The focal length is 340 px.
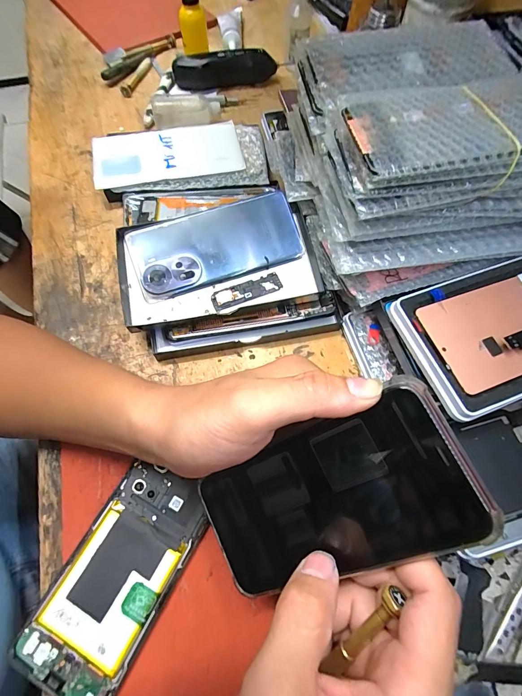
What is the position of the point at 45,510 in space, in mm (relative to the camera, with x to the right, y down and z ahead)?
(-164, 123, 260)

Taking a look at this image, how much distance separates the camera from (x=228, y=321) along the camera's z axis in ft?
1.035

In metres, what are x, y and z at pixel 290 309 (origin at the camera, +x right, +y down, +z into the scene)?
(0.027, -0.036, 0.318)

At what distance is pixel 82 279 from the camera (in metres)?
0.348

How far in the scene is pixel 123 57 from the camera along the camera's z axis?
0.487m

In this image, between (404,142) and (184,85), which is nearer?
(404,142)

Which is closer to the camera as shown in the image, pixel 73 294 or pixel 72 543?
pixel 72 543

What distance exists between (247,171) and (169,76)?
216 mm

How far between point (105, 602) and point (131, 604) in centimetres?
1.7

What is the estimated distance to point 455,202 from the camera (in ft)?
0.834

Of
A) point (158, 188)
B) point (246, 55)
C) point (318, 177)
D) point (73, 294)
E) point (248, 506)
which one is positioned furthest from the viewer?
point (246, 55)

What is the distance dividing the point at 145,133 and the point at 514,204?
0.380 m

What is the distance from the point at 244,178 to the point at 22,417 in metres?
0.315

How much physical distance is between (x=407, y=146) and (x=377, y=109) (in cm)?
3.9

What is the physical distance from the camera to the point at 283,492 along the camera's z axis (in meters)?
0.191

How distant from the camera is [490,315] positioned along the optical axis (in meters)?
0.259

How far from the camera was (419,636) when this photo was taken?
0.140 meters

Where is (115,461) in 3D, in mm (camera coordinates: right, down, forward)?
(-115, 90, 272)

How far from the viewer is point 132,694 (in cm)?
21.5

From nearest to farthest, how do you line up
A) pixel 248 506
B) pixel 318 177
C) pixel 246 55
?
pixel 248 506 → pixel 318 177 → pixel 246 55

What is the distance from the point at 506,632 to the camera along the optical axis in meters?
0.224

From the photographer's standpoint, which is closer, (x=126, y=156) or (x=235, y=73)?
(x=126, y=156)

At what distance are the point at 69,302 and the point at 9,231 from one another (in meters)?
0.487
